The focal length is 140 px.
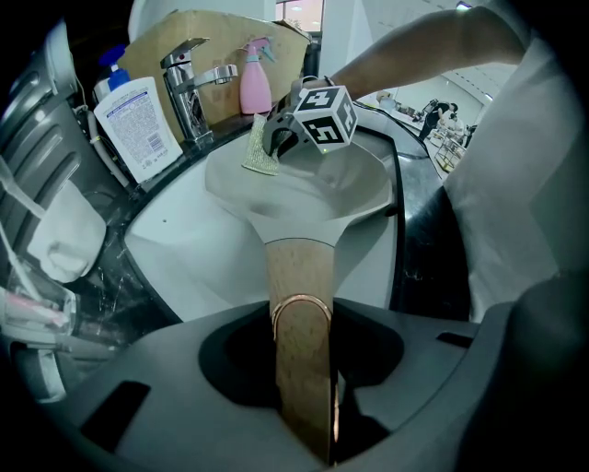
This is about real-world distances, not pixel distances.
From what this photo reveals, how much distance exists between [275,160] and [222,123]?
0.17 metres

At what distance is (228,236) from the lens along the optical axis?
0.18 meters

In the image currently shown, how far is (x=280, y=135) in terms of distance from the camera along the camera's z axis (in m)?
0.26

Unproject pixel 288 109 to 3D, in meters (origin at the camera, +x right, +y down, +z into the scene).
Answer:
(-0.012, -0.195, 0.177)

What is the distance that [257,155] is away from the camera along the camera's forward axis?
27.2cm

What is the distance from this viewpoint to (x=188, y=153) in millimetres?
187

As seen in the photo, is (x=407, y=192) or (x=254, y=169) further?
(x=254, y=169)

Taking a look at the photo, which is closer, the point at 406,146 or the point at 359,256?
the point at 359,256

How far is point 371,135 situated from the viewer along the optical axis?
0.27 meters

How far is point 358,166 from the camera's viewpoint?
0.803ft

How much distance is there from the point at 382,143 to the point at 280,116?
0.23m

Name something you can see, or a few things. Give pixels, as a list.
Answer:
- pan handle [300,277]

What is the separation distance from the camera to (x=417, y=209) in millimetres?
133

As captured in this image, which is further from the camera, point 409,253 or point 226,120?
point 226,120

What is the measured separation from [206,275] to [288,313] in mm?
126

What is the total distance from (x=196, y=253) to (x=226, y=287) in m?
0.07

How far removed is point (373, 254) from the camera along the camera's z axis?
14.7 cm

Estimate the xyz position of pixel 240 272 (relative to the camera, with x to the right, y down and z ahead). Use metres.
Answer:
(-0.064, 0.046, 0.152)
